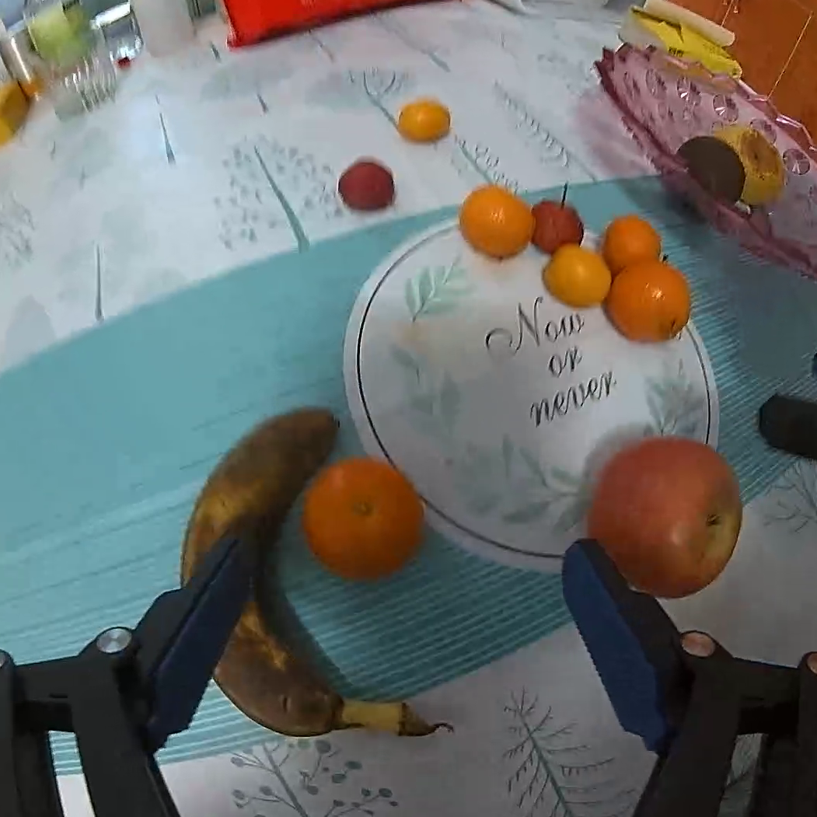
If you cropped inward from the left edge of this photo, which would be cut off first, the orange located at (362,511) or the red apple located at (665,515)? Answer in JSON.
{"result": "the orange"}
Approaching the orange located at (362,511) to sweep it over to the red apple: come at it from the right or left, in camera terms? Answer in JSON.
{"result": "left"}
